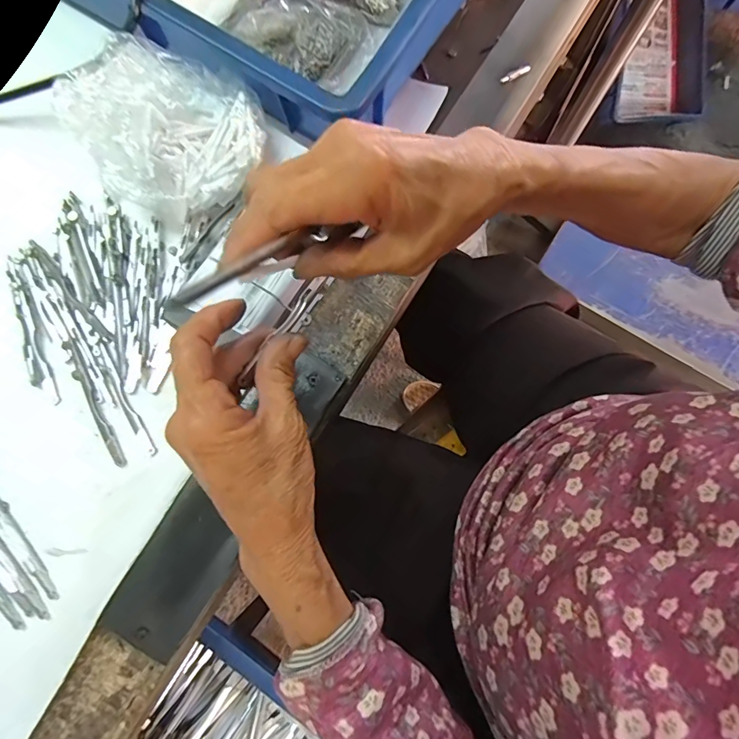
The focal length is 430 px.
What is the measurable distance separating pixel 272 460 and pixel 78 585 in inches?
7.79

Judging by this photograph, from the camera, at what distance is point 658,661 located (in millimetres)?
193

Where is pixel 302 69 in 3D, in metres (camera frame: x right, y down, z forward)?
(-0.058, -0.259, 0.373)

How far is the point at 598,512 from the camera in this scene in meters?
0.264

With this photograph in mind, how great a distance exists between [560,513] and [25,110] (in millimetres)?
546

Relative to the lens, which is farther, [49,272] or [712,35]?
[712,35]

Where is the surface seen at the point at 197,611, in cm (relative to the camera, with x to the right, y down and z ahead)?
(-11.5, 16.2, 28.9)

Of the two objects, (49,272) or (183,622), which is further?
(49,272)

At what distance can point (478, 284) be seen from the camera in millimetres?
493

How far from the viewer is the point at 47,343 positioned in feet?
1.071

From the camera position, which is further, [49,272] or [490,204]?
[49,272]

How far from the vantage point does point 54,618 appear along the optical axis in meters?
0.278

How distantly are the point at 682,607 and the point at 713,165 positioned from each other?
244 mm

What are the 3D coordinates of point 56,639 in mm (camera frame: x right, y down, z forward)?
(-199, 172, 275)

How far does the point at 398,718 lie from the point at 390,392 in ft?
2.637

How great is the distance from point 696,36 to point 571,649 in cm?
173.8

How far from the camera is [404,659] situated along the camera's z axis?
0.239 meters

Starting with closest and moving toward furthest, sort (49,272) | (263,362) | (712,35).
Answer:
(263,362) < (49,272) < (712,35)

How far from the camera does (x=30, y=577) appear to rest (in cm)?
28.5

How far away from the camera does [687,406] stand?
0.856ft

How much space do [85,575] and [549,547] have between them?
30.0 centimetres

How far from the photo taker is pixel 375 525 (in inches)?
16.48

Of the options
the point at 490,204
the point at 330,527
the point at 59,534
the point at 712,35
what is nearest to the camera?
the point at 490,204
